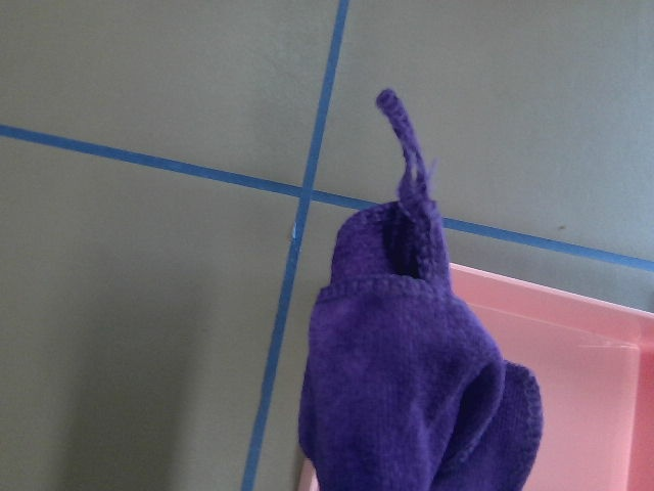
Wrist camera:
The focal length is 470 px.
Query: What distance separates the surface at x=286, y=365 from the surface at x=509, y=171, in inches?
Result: 11.5 in
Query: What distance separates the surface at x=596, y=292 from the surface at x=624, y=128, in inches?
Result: 7.3 in
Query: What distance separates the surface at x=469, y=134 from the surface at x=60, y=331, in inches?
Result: 16.6 in
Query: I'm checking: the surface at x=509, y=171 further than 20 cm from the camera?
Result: yes
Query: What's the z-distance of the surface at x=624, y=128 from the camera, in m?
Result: Around 0.510 m.
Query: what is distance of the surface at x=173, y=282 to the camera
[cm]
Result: Close to 41.6 cm.
